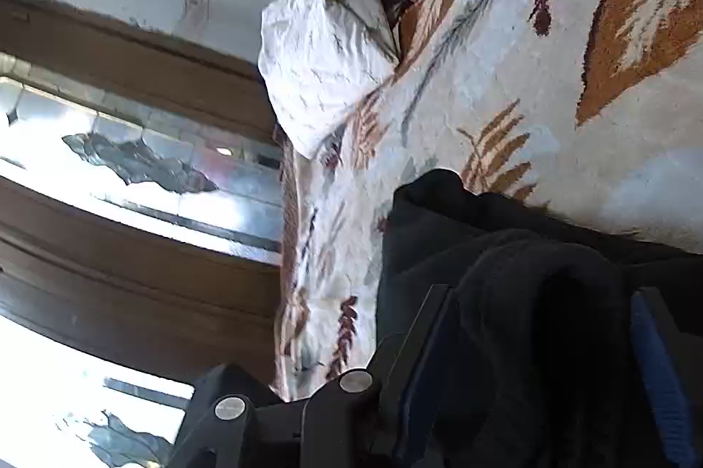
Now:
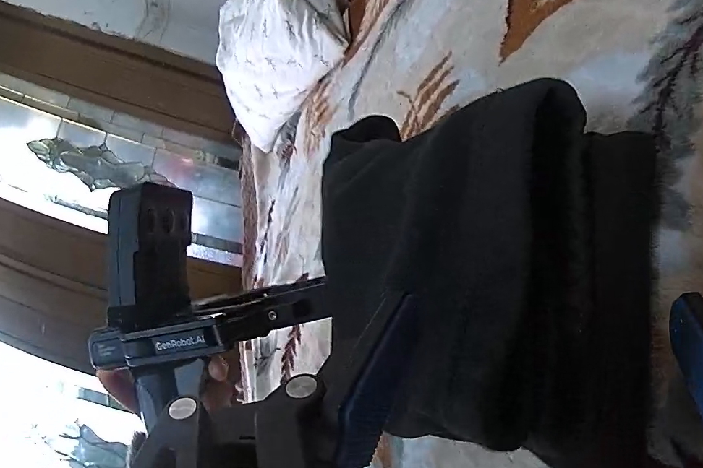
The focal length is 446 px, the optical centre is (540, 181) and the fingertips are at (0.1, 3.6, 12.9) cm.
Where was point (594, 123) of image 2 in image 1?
[684, 220]
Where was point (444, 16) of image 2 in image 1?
[509, 56]
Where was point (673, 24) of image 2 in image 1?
out of view
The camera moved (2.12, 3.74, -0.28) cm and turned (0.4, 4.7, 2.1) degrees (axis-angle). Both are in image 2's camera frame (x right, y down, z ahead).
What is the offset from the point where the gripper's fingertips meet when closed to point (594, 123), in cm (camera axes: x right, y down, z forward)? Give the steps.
Match in image 1: (684, 220)
Lens distortion: small
With the camera's turn undone = (684, 220) rotated by (-0.4, -4.7, -2.1) degrees = (646, 218)
Parallax in y = 218 − 123 = 95 px
Pixels from centre = 218 − 181 = 37 px
Depth = (focal length × move down − pixels from centre × move ahead) / parallax = (446 × 3.74 − 37 × (-0.28)) / 95 = (1668.04 − (-10.36)) / 95 = 1678.4 / 95 = 17.7 cm
Right of the camera = (x − centre x) × depth / focal length = (594 − 540) × 17.7 / 446 = 2.1 cm
Down from the camera = (y − centre y) × depth / focal length = (123 − 181) × 17.7 / 446 = -2.3 cm
Offset = (right, down, depth) − fingertips = (2.1, -2.3, 17.7) − (0.1, 3.6, 12.9) = (2.0, -5.9, 4.8) cm
Between the fingers? no
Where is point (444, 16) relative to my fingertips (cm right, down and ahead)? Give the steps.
Match in image 1: (509, 56)
Lens distortion: too large to triangulate
Depth ≈ 31.6 cm
Right of the camera ≈ -7.3 cm
Down from the camera ≈ -12.5 cm
Offset = (right, down, depth) − fingertips = (-7.3, -12.5, 31.6) − (0.1, 3.6, 12.9) = (-7.4, -16.1, 18.7) cm
Between the fingers? no
